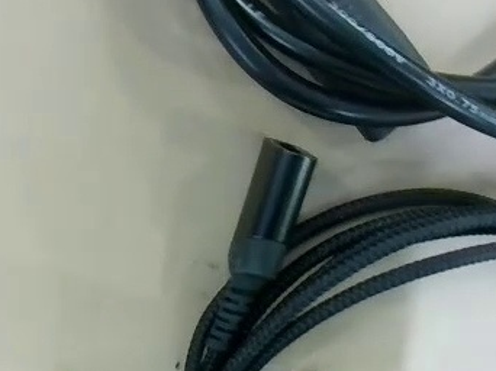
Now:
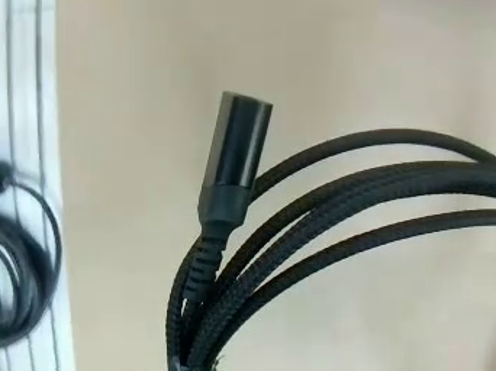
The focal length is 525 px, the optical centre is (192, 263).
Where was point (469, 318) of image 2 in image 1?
out of view
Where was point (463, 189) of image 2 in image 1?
moved
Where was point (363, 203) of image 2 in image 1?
moved
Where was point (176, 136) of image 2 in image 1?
out of view
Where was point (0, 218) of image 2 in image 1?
out of view
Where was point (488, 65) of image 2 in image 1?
out of view
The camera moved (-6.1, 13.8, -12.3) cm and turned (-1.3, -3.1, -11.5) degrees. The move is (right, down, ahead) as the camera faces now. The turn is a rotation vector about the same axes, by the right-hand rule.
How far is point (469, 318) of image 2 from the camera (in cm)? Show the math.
In image 1: out of view, so can't triangulate
Depth ≈ 31.0 cm
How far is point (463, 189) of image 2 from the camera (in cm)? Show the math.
In image 1: it moved, so can't triangulate
Depth ≈ 12.1 cm
